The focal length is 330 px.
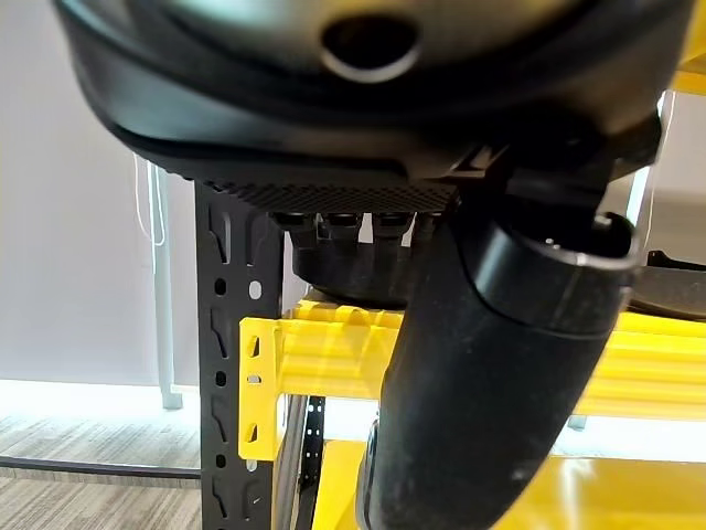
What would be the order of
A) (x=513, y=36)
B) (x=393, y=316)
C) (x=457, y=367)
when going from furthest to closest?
(x=393, y=316), (x=457, y=367), (x=513, y=36)

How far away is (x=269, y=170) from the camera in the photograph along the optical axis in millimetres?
61

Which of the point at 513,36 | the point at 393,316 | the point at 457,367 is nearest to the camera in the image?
the point at 513,36

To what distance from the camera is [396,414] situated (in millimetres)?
80

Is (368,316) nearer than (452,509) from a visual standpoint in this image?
No

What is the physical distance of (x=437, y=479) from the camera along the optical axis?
0.249 feet

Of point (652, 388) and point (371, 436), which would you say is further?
point (652, 388)

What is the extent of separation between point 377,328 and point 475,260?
0.18m

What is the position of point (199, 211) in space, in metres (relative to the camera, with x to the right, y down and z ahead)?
(-0.117, -0.048, 0.225)

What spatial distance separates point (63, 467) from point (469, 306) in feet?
4.38

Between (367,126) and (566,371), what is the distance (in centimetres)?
5.6

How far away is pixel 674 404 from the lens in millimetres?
256

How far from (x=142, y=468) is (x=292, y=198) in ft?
3.90

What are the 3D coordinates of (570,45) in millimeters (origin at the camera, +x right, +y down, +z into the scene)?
(27, -32, 44)

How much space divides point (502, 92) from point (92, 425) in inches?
57.88

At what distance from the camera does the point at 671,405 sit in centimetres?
25.6

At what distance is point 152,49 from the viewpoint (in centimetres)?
4.4

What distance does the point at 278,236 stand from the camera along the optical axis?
0.744ft

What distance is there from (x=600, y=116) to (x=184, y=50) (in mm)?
63

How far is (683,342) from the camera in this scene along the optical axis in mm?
244

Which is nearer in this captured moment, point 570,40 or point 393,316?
point 570,40

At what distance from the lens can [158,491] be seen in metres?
0.86

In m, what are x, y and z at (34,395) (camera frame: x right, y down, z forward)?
(-1.227, 0.413, 1.188)
